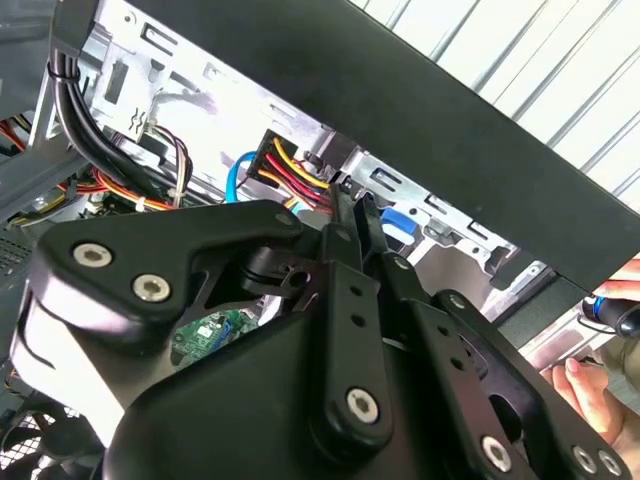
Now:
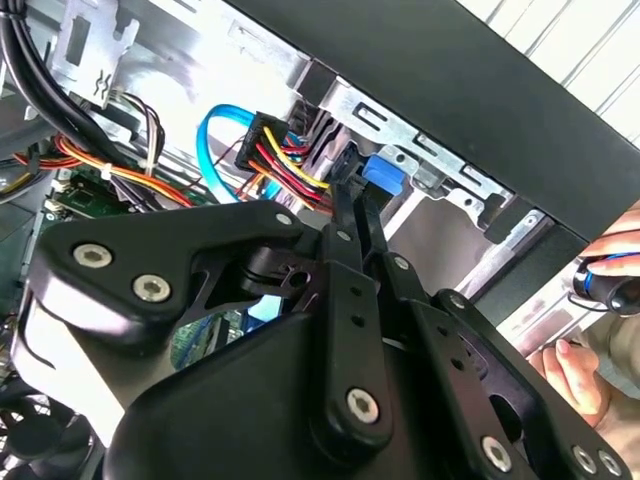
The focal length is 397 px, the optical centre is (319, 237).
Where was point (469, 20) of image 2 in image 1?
[478, 102]
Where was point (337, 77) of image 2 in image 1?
[357, 146]
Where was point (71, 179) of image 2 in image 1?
[103, 201]
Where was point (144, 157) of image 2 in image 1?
[172, 182]
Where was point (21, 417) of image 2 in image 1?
[53, 419]
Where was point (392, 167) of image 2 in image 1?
[405, 218]
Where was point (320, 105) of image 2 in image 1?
[341, 168]
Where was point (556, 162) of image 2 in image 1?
[557, 222]
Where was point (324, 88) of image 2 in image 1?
[345, 155]
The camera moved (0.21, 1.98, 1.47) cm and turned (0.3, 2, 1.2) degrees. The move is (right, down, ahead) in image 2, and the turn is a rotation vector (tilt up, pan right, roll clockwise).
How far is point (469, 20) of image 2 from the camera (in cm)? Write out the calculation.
Same point in image 1: (478, 102)
Lens distortion: small
With the camera's turn undone = (478, 102) rotated by (-0.3, -2, -1.2) degrees = (459, 103)
Parallax in y = 103 - 20 = 83 px
Pixels from centre = 103 - 237 = -134 px
Depth = (focal length * move down - pixels from centre * move ahead) / parallax = (397 * 1.98 - (-134) * 1.47) / 83 = (786.06 - (-196.98)) / 83 = 983.04 / 83 = 11.8 cm
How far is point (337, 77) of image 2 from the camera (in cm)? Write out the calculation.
Same point in image 1: (357, 146)
Lens distortion: small
With the camera's turn undone = (357, 146) rotated by (-0.3, -2, -1.2) degrees = (341, 148)
Parallax in y = 148 - 77 = 71 px
Pixels from centre = 148 - 237 = -89 px
Depth = (focal length * move down - pixels from centre * move ahead) / parallax = (397 * 1.98 - (-89) * 1.47) / 71 = (786.06 - (-130.83)) / 71 = 916.89 / 71 = 12.9 cm
